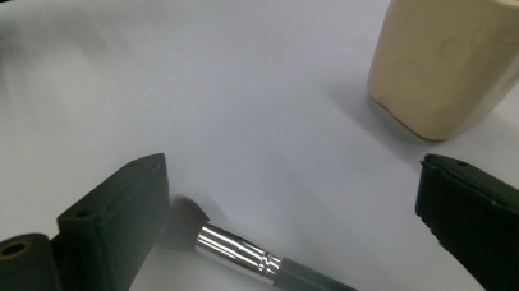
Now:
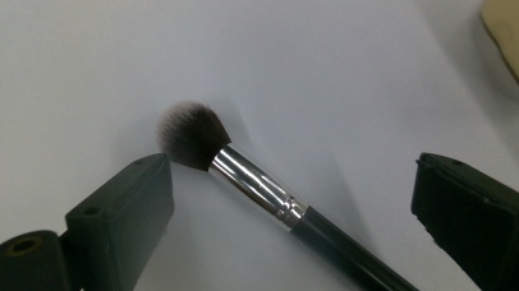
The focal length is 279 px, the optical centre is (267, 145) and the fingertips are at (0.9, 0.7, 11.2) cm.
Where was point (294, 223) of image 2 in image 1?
[275, 275]
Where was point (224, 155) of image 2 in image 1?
[206, 230]
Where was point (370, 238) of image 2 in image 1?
[342, 274]
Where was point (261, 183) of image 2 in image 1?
[240, 246]
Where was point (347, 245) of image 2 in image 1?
[323, 282]
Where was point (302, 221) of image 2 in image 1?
[281, 271]
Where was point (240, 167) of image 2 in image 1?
[221, 237]
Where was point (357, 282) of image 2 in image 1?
out of view
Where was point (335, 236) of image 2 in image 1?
[313, 277]
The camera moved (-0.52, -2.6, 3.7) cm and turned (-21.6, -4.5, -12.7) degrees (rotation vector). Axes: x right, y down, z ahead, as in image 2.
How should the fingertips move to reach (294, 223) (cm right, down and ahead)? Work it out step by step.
Same point in image 1: (275, 275)
Lens distortion: small
Corrected for the turn = (275, 275) rotated by (21.6, 4.5, 12.7) degrees = (280, 163)
Disparity in y = 163 - 223 = -60 px
Pixels from centre = 163 - 145 = 18 px
Depth = (focal length × move down - pixels from centre × move ahead) / disparity = (279 × (-2.6) - 18 × 3.7) / (-60) = (-725.4 - 66.6) / (-60) = -792 / (-60) = 13.2 cm
Right of the camera = (x - centre x) × depth / focal length = (294 - 267) × 13.2 / 279 = 1.3 cm
Down from the camera = (y - centre y) × depth / focal length = (223 - 145) × 13.2 / 279 = 3.7 cm
From the fingertips = (right, down, depth) - fingertips = (1.3, 3.7, 13.2) - (0.9, 0.7, 11.2) = (0.4, 3.0, 2.0) cm
Would closing now pinch that exact spot? no
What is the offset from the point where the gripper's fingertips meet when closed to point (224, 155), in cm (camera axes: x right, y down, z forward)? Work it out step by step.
Same point in image 1: (206, 230)
Lens distortion: small
Corrected for the turn = (206, 230) rotated by (21.6, 4.5, 12.7) degrees = (225, 110)
Disparity in y = 110 - 155 = -45 px
Pixels from centre = 110 - 145 = -35 px
Depth = (focal length × move down - pixels from centre × move ahead) / disparity = (279 × (-2.6) - (-35) × 3.7) / (-45) = (-725.4 - (-129.5)) / (-45) = -595.9 / (-45) = 13.2 cm
Right of the camera = (x - centre x) × depth / focal length = (224 - 267) × 13.2 / 279 = -2.0 cm
Down from the camera = (y - centre y) × depth / focal length = (155 - 145) × 13.2 / 279 = 0.5 cm
From the fingertips = (right, down, depth) - fingertips = (-2.0, 0.5, 13.2) - (0.9, 0.7, 11.2) = (-2.9, -0.2, 2.0) cm
Would closing now pinch that exact spot? no
